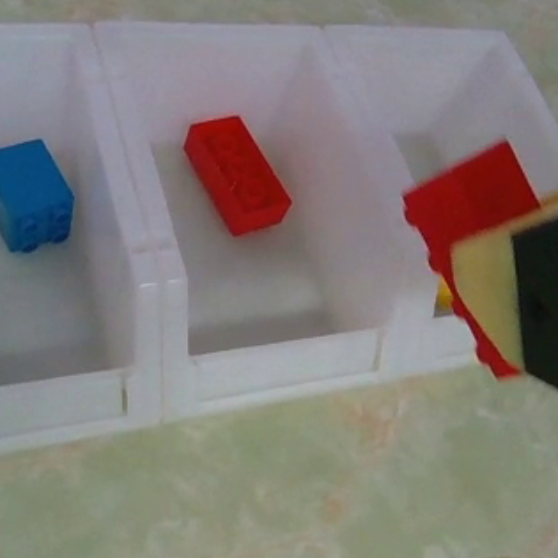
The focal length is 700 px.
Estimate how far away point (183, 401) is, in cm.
29.4
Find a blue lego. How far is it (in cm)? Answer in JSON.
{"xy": [25, 190], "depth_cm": 32.4}
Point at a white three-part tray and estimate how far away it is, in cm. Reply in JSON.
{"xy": [151, 321], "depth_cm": 27.4}
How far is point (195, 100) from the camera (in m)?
0.371
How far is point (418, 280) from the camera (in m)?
0.315
